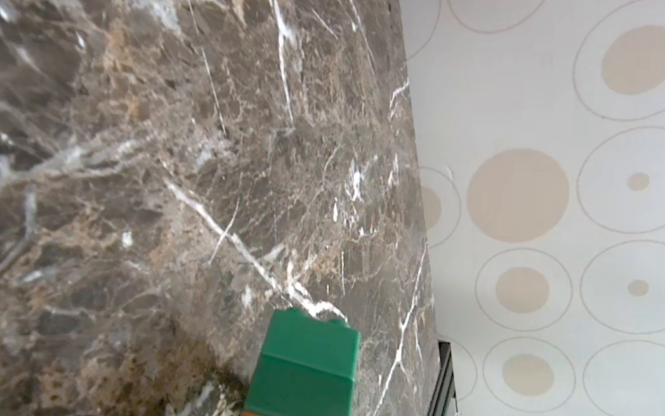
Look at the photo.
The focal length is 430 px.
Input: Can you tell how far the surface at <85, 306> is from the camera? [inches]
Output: 4 in
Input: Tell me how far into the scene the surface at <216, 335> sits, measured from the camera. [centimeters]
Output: 16 cm
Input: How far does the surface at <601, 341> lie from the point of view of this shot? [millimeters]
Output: 560 mm
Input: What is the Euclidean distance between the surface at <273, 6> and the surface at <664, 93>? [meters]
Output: 0.44 m
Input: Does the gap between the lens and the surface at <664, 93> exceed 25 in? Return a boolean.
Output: False
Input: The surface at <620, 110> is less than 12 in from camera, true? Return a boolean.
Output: False
